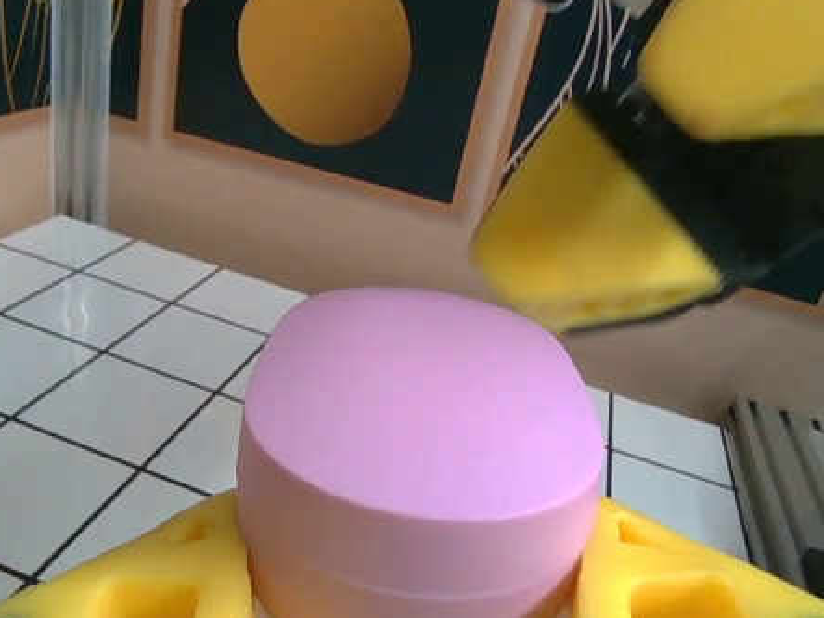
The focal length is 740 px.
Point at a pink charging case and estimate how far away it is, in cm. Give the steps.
Pixel: (420, 457)
Opposite edges: (238, 464), (594, 515)
Size in the image = √((594 − 238)² + (515 − 464)²) = 360 px
Real size ≈ 3.5 cm
Depth = focal length × real size ÷ size in the image = 740 × 3.5 ÷ 360 = 7.2 cm
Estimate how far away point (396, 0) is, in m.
0.675
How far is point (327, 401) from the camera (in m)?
0.074
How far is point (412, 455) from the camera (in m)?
0.068
